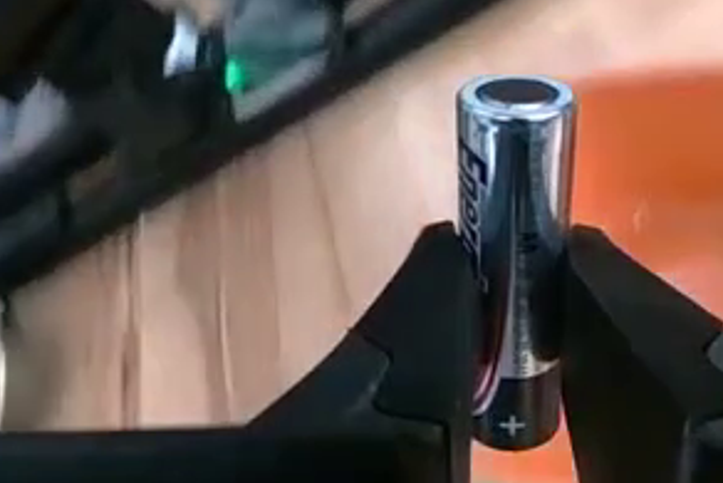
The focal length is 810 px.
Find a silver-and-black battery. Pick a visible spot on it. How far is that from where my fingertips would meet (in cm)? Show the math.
Where the fingertips would meet: at (526, 264), depth ≈ 10.9 cm
Silver-and-black battery: at (513, 110), depth ≈ 8.6 cm
Ahead = object depth − fingertip depth = 8.6 − 10.9 = -2.3 cm
Right of the fingertips ≈ -0.4 cm
Down from the fingertips ≈ -2.0 cm
Total distance = √(ahead² + right² + down²) = √((-2.3)² + (-0.4)² + (-2.0)²) = 3.1 cm
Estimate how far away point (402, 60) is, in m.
0.360
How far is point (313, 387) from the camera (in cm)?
6.4
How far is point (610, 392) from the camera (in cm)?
7.9
